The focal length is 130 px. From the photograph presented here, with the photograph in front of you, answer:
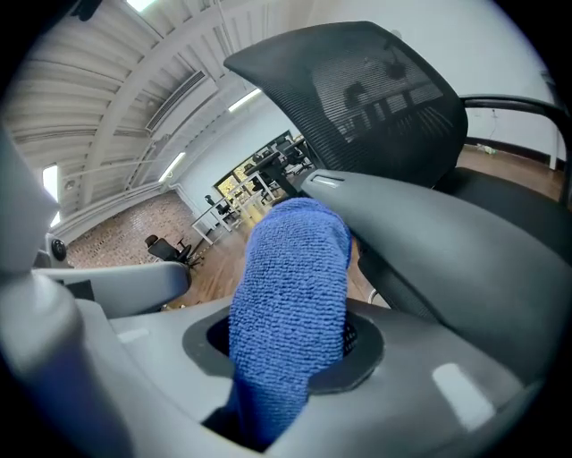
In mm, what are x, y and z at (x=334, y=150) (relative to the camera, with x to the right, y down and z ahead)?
(64, -92, 149)

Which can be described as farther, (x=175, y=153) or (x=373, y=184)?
(x=175, y=153)

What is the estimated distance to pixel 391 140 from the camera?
0.153 meters

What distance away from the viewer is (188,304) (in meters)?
1.537

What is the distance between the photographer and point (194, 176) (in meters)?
4.370

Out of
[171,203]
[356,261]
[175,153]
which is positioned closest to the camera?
[356,261]

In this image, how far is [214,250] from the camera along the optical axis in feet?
9.033

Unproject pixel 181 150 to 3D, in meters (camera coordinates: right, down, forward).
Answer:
(-3.370, -2.498, 3.546)

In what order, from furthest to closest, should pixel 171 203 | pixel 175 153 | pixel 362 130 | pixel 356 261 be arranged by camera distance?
1. pixel 171 203
2. pixel 175 153
3. pixel 356 261
4. pixel 362 130

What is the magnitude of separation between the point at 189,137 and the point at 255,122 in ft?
7.052

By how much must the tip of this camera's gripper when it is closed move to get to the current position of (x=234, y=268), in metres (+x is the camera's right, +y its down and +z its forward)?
(-0.592, 0.486, 1.477)

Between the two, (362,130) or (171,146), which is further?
(171,146)

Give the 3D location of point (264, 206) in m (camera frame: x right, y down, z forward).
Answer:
(-0.452, -0.466, 3.215)

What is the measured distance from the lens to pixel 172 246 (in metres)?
2.488

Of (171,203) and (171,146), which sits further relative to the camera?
(171,203)

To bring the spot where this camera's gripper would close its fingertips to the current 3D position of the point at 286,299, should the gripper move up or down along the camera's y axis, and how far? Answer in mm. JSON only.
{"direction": "up", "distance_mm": 23}

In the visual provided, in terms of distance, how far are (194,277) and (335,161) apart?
294.3cm

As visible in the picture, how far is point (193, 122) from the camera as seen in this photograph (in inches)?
105.68

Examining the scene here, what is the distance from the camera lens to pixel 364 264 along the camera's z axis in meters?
0.252

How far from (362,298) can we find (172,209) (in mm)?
5653

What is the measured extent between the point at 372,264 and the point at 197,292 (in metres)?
2.240

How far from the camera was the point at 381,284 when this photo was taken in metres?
0.199

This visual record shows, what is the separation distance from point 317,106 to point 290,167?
455.4 cm

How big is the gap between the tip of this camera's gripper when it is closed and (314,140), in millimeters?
173

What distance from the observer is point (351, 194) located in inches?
3.51

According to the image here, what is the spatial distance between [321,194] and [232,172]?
17.100ft

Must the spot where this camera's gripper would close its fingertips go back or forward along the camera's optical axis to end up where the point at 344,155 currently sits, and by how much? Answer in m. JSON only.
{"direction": "forward", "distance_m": 0.042}
